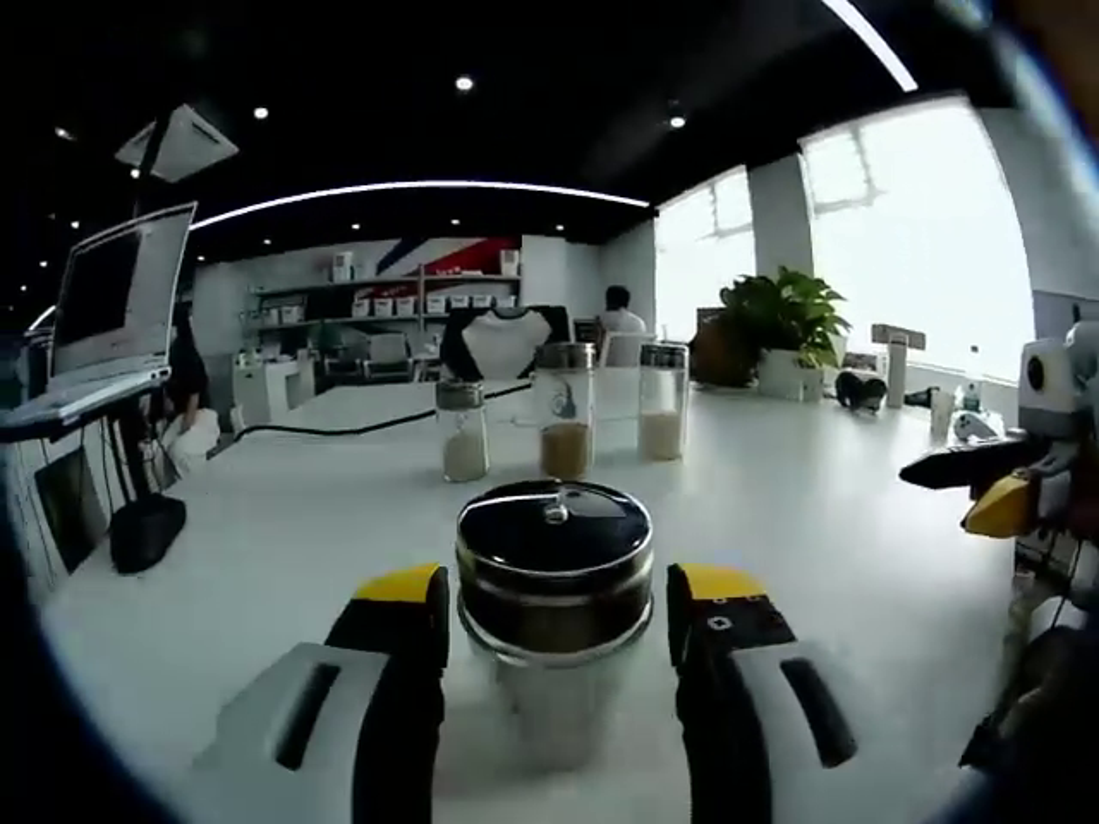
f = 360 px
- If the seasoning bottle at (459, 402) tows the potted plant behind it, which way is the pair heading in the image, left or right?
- left
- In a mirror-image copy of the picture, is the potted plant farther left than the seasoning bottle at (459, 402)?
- yes
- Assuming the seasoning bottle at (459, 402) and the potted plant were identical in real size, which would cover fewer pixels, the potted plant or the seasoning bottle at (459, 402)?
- the potted plant
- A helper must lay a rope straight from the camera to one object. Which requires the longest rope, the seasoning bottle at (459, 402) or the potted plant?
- the potted plant
